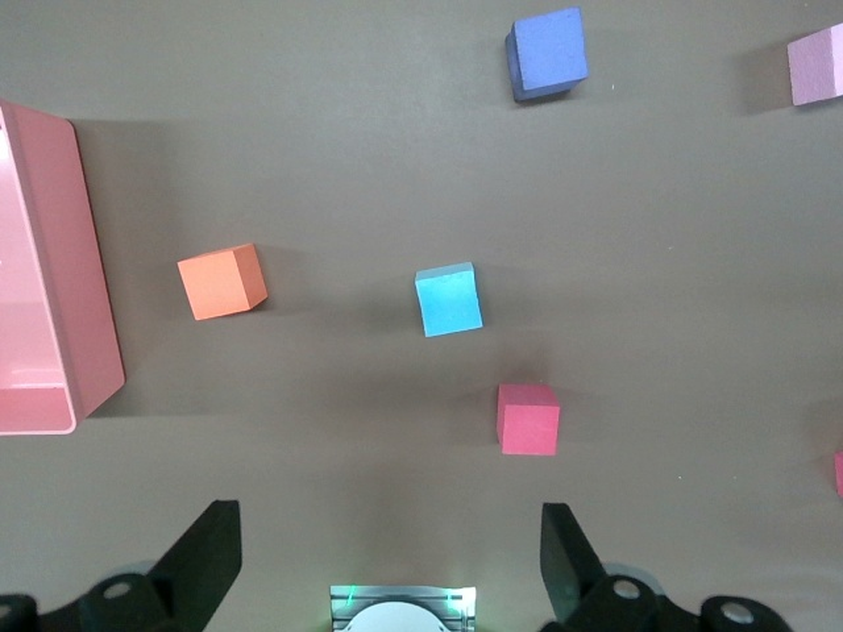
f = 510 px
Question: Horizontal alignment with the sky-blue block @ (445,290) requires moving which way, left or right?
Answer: right

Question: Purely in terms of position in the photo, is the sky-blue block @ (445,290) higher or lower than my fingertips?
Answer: higher

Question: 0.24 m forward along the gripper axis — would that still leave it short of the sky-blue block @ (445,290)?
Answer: yes

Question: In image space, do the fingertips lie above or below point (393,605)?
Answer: above

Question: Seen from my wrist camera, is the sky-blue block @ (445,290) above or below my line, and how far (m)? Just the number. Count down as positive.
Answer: -0.063

